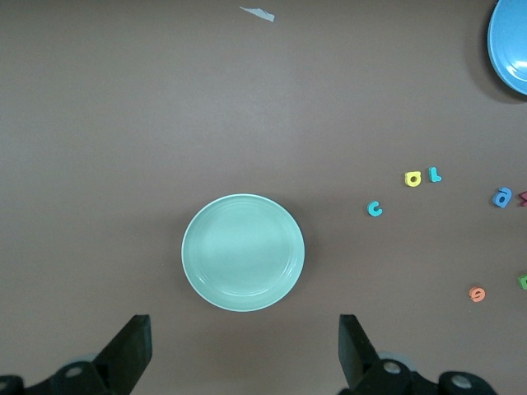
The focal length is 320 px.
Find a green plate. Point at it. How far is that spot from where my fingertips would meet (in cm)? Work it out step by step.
Where the fingertips would meet: pixel (246, 321), depth ≈ 16.4 cm
Green plate: pixel (242, 248), depth ≈ 53.5 cm
Ahead = object depth - fingertip depth = 53.5 - 16.4 = 37.1 cm
Right of the fingertips ≈ -2.9 cm
Down from the fingertips ≈ 1.8 cm
Straight-line distance = sqrt(ahead^2 + right^2 + down^2) = sqrt(37.1^2 + (-2.9)^2 + 1.8^2) = 37.3 cm
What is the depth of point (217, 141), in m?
0.511
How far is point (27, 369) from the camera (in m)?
0.546
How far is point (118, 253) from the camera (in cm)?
52.7
